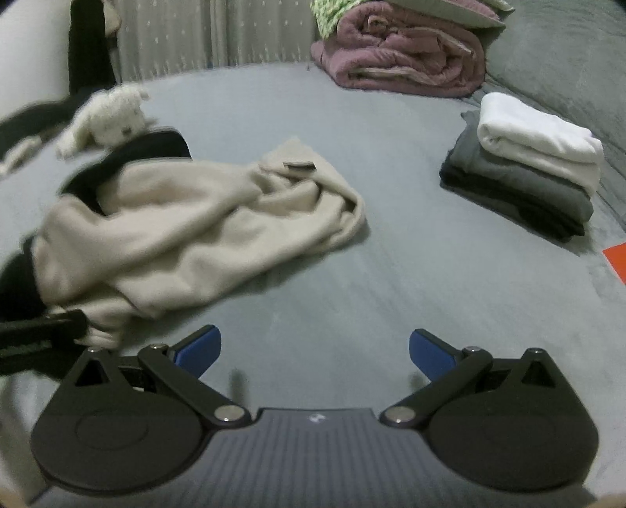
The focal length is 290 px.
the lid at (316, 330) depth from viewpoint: no lid visible
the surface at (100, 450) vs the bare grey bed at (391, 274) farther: the bare grey bed at (391, 274)
